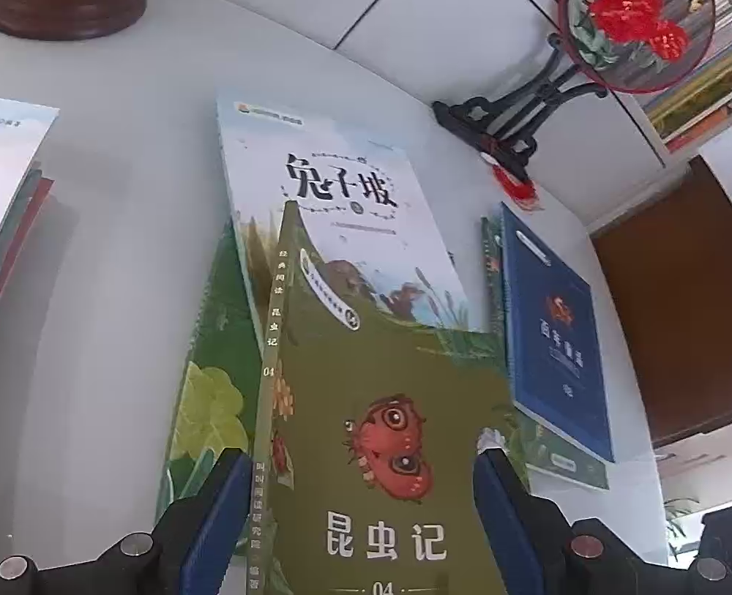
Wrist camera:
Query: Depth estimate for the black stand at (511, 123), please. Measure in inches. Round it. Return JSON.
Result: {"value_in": 19}
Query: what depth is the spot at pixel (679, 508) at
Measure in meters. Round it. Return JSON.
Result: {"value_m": 1.22}
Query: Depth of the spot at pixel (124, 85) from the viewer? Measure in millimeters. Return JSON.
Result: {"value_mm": 219}
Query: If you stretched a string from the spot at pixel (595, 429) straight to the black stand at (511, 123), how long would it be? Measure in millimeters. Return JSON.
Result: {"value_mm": 344}
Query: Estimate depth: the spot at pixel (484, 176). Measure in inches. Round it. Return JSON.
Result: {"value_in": 18}
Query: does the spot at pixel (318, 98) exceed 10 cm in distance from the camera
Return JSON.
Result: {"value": true}
